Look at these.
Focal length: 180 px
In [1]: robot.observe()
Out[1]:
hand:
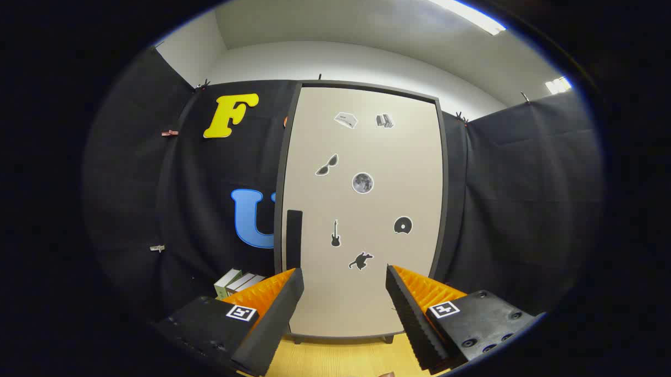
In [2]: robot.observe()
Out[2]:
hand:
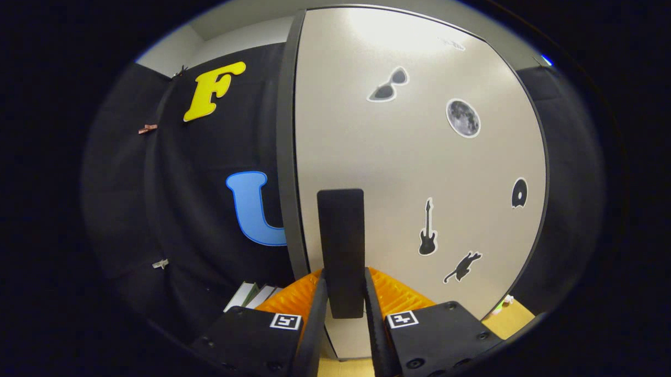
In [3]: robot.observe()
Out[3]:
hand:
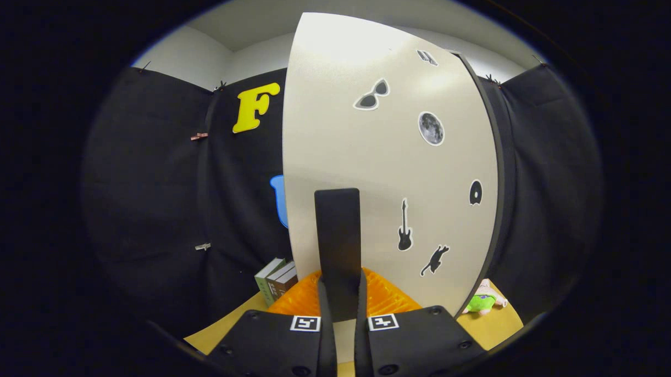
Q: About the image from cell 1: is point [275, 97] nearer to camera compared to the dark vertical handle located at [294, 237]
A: No
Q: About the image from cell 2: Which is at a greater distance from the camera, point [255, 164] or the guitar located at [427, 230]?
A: Point [255, 164]
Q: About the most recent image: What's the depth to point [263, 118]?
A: 75.9 centimeters
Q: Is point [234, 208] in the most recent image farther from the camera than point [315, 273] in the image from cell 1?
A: Yes
